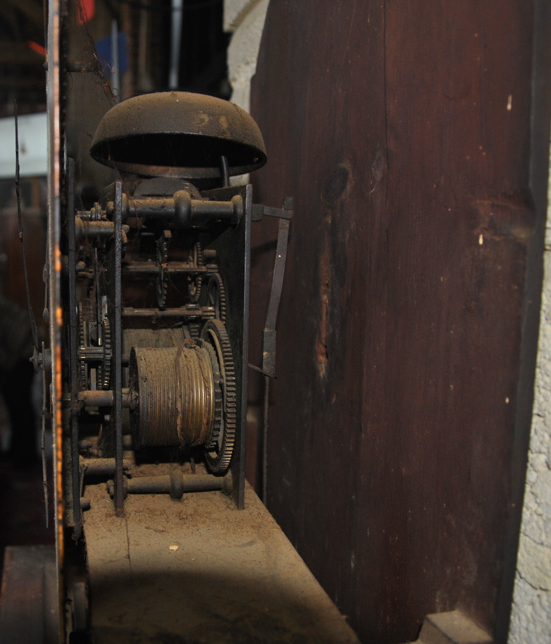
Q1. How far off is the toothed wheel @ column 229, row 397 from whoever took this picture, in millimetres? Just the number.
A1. 478

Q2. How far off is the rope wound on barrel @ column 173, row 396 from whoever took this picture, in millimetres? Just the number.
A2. 473

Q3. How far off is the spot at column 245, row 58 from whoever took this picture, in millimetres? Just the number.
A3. 653

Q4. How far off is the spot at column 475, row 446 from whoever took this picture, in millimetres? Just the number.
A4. 386

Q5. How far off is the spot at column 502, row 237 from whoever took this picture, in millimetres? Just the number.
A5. 375

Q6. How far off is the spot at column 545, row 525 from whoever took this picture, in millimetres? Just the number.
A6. 366

